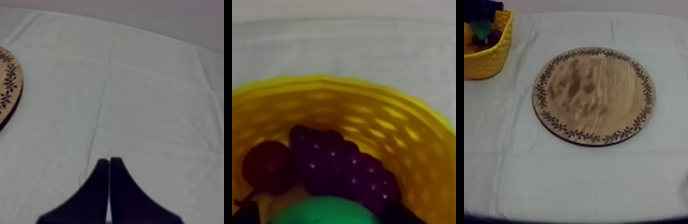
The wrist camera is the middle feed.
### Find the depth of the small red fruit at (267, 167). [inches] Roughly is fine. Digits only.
9

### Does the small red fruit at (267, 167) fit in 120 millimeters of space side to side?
Yes

